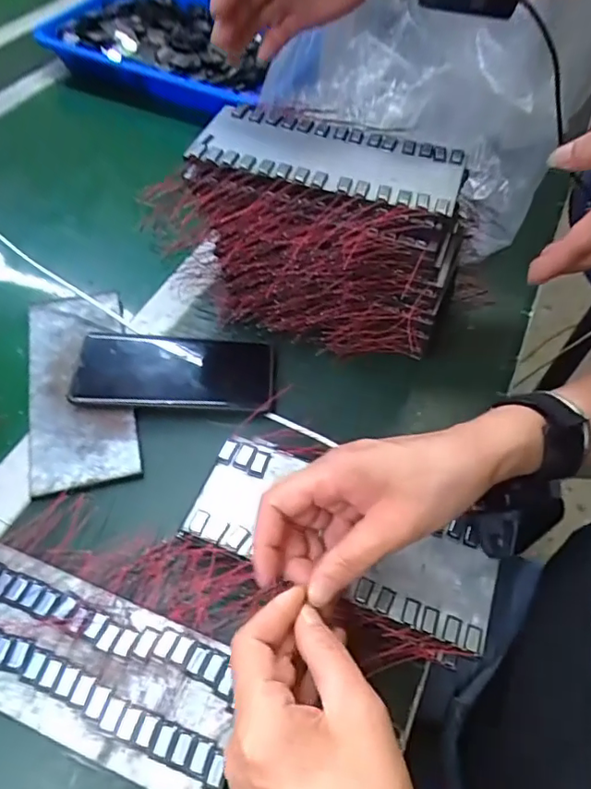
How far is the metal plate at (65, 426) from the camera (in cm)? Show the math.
Edges: (63, 298), (87, 486)
True size ≈ 16.1 cm
Apparent size = √((87 − 63)² + (486 − 298)²) = 190 px
Focal length ≈ 550 px
Distance = focal length × true size ÷ apparent size = 550 × 16.1 ÷ 190 = 46.6 cm
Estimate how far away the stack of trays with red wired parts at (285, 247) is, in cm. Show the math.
Edges: (146, 192), (457, 265)
True size ≈ 27.8 cm
Apparent size = √((457 − 146)² + (265 − 192)²) = 319 px
Distance = focal length × true size ÷ apparent size = 550 × 27.8 ÷ 319 = 47.9 cm
